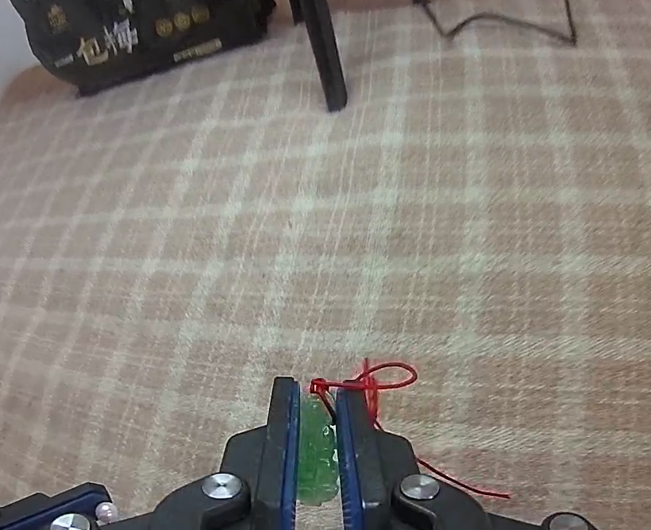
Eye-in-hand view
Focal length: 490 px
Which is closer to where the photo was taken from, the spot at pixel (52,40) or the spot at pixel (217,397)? the spot at pixel (217,397)
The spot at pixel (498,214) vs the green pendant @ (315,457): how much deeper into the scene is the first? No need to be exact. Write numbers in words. twelve centimetres
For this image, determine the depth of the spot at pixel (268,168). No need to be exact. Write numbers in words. thirty centimetres
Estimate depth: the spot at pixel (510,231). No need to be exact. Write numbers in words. twenty-two centimetres
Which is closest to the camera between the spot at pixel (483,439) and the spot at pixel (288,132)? the spot at pixel (483,439)
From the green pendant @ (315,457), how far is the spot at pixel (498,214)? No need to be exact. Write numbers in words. sixteen centimetres
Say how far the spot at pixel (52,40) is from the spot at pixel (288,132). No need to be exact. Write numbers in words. thirty centimetres
